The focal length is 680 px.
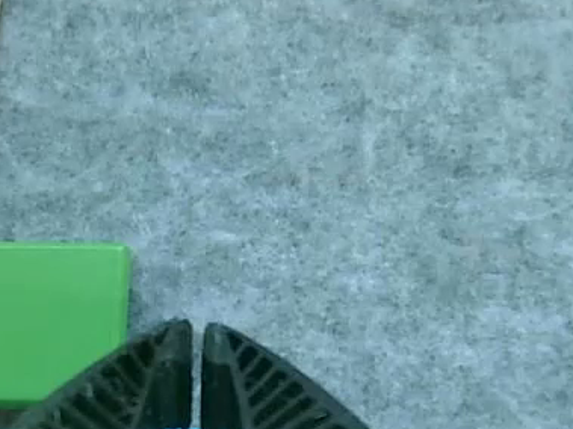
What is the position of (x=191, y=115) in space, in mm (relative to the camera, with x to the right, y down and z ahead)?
(-24, -24, 167)

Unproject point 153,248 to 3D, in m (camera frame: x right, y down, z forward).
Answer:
(-0.031, 0.008, 0.157)

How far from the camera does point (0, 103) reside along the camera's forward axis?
16.5 cm

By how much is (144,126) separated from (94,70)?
0.80 inches

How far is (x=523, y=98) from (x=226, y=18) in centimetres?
7.7

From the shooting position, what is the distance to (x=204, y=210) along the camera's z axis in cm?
16.0

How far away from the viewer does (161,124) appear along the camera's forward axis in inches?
6.52

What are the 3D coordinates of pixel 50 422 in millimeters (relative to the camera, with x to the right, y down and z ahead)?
(-33, 29, 94)

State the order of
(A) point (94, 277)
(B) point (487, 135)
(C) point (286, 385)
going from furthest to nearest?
(B) point (487, 135) > (A) point (94, 277) > (C) point (286, 385)

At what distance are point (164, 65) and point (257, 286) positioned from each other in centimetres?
6.1

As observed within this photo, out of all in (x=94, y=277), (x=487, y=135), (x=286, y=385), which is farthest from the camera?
(x=487, y=135)

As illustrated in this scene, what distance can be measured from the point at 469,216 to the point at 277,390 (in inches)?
3.12

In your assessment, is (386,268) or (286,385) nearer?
(286,385)

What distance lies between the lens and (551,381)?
154mm

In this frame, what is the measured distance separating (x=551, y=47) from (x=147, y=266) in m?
0.12

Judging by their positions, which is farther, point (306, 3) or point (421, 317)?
point (306, 3)

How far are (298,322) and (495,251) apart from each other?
49 mm

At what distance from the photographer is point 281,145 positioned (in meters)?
0.17

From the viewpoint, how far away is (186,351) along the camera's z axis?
0.12 metres

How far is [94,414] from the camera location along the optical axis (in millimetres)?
99

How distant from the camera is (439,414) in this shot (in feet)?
0.49

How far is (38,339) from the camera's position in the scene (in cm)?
14.0

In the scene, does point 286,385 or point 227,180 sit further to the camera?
point 227,180
